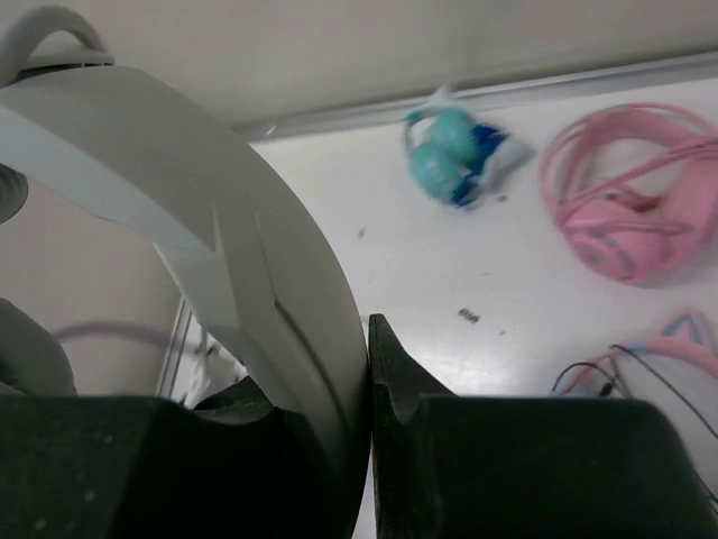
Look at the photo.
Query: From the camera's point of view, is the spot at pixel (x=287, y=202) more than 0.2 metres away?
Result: no
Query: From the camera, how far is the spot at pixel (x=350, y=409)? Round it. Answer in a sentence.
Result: The range from the camera to the spot at pixel (x=350, y=409) is 9 centimetres.
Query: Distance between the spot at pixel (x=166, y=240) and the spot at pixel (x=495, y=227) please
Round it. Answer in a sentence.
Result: The distance separating the spot at pixel (x=166, y=240) and the spot at pixel (x=495, y=227) is roughly 57 centimetres.
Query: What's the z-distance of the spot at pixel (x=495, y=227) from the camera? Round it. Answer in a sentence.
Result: The depth of the spot at pixel (x=495, y=227) is 60 centimetres.
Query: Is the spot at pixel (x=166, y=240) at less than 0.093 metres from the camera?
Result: yes
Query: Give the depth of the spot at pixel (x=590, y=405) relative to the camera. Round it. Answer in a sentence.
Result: The range from the camera to the spot at pixel (x=590, y=405) is 3 centimetres.
